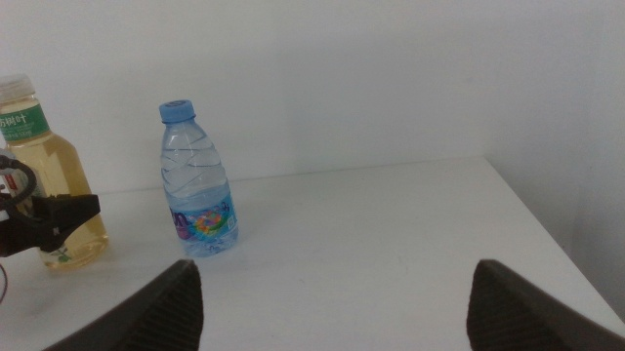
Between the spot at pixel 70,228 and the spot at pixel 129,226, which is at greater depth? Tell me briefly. Looks like the spot at pixel 129,226.
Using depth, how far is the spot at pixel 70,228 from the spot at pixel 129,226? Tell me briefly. Roughly 10.6 cm.
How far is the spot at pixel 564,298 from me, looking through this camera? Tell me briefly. Its depth is about 36.5 cm.
